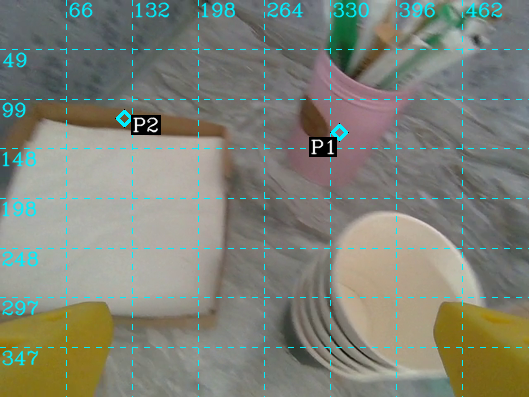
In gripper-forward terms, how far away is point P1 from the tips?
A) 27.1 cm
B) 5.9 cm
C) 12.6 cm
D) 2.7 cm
A)
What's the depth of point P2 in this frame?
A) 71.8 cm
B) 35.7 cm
B)
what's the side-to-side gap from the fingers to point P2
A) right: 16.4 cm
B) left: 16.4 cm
B)
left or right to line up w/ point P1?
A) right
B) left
A)
